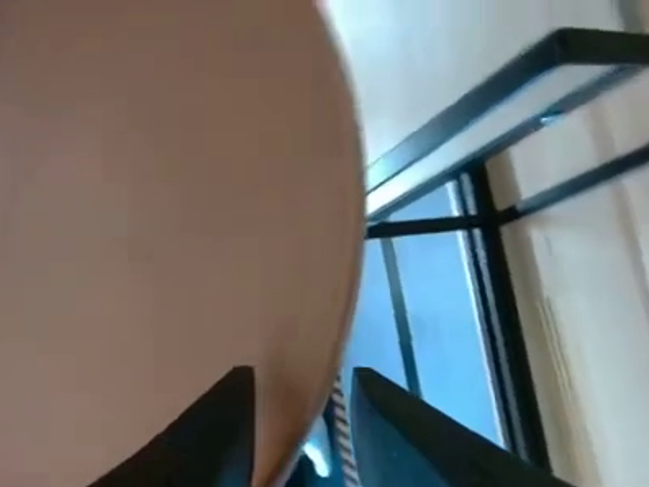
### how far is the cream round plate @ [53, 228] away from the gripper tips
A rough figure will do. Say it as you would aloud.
Eight centimetres.

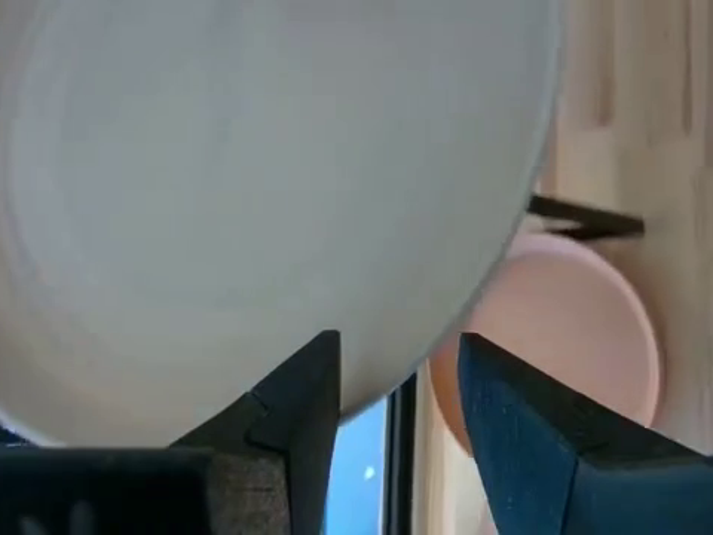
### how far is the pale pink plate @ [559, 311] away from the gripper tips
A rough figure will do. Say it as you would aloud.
Twenty-eight centimetres.

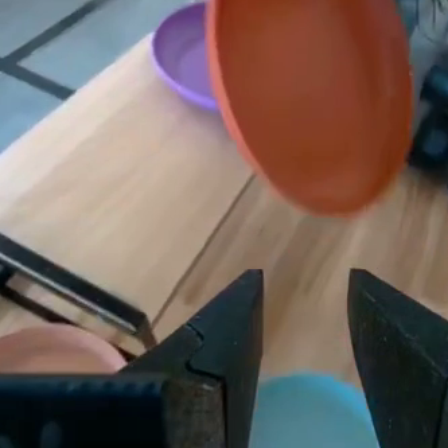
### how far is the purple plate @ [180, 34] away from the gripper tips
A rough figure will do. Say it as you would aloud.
Forty-four centimetres.

